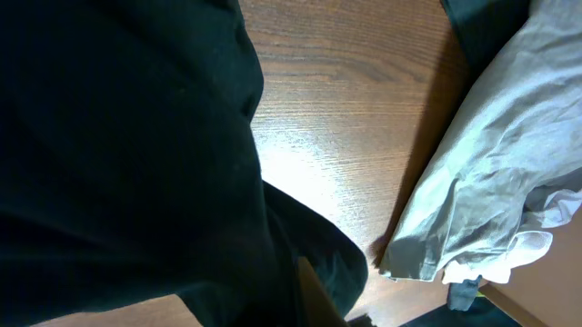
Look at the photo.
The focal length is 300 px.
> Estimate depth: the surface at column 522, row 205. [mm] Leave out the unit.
400
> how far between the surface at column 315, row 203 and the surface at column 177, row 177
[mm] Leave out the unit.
140
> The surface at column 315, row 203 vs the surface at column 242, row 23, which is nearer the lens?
surface at column 242, row 23
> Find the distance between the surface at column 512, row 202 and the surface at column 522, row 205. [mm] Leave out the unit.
31
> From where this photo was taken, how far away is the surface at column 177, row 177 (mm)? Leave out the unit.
166
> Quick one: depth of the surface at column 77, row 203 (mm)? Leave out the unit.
162
